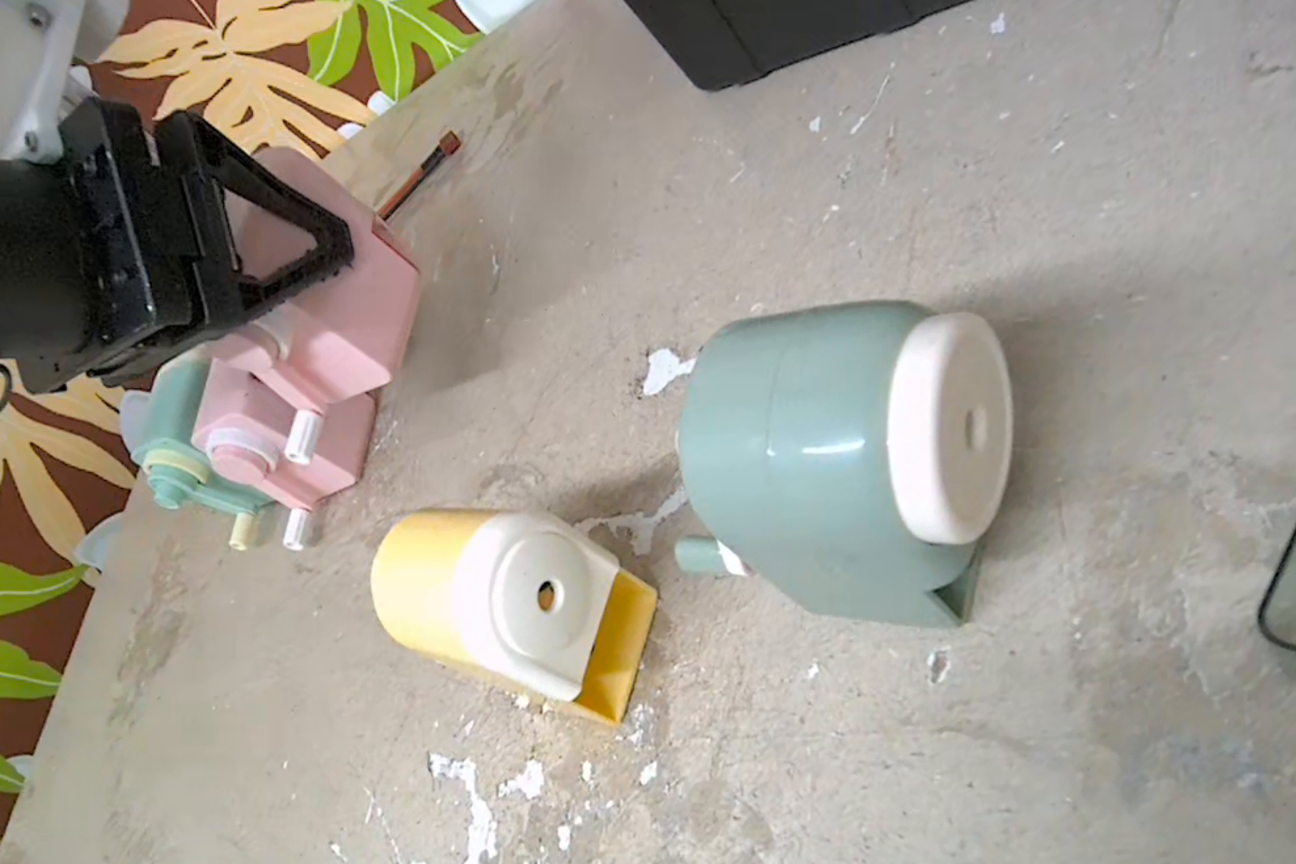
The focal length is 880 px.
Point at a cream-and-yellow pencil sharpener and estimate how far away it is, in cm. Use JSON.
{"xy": [502, 591], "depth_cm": 25.3}
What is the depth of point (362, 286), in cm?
37.2
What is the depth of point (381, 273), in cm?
37.9
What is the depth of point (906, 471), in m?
0.19
